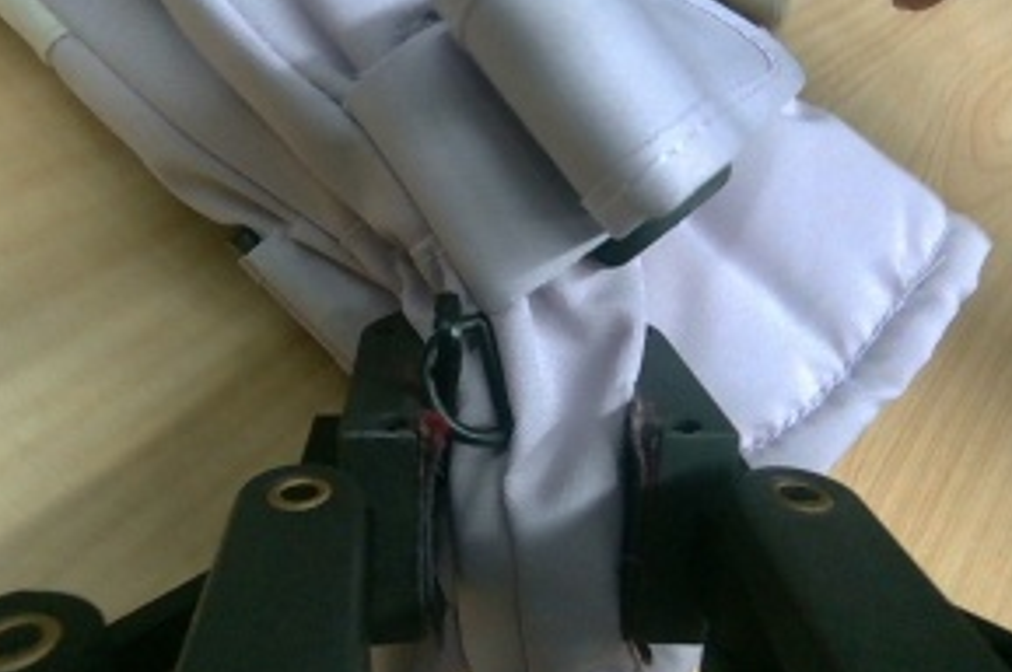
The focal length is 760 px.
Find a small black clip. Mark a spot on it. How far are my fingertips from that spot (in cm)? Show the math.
Where the fingertips would meet: at (499, 400), depth ≈ 11.4 cm
Small black clip: at (463, 330), depth ≈ 8.9 cm
Ahead = object depth - fingertip depth = 8.9 - 11.4 = -2.5 cm
Right of the fingertips ≈ -0.6 cm
Down from the fingertips ≈ -1.0 cm
Total distance = sqrt(ahead^2 + right^2 + down^2) = sqrt((-2.5)^2 + (-0.6)^2 + (-1.0)^2) = 2.8 cm
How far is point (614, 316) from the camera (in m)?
0.09
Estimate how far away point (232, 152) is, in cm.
10.7
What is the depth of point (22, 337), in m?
0.12
